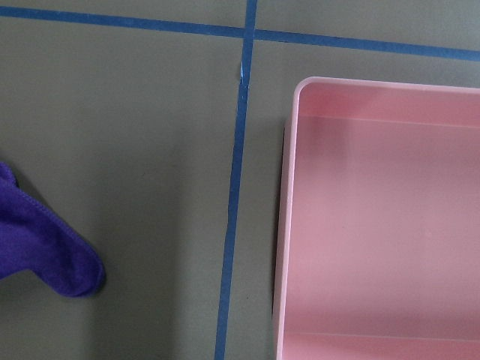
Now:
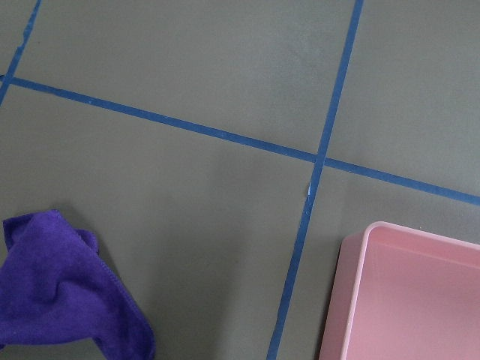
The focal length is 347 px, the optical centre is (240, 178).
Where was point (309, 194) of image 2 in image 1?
[242, 76]
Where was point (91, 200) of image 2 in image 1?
out of view
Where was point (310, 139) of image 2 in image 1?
[234, 10]
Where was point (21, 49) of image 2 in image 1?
out of view
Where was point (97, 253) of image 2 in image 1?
[14, 184]
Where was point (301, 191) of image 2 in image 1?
[234, 74]
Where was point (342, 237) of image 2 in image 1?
[285, 118]
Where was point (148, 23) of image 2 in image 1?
out of view
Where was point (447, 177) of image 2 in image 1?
[394, 29]
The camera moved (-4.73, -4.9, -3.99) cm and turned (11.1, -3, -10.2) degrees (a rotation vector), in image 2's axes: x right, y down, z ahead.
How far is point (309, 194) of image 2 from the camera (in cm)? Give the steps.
Same point in image 1: (242, 76)
Lens distortion: small
Corrected for the turn = (242, 76) rotated by (-11.1, 3, 10.2) degrees = (271, 149)
Parallax in y = 149 - 194 = -45 px
Pixels from centre = 149 - 178 = -29 px
Depth = (focal length * move down - pixels from centre * move ahead) / parallax = (347 * (-4.9) - (-29) * (-3.99)) / (-45) = (-1700.3 - 115.71) / (-45) = -1816.01 / (-45) = 40.4 cm
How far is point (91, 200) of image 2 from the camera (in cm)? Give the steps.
Same point in image 1: out of view, so can't triangulate
Estimated depth: about 40.8 cm
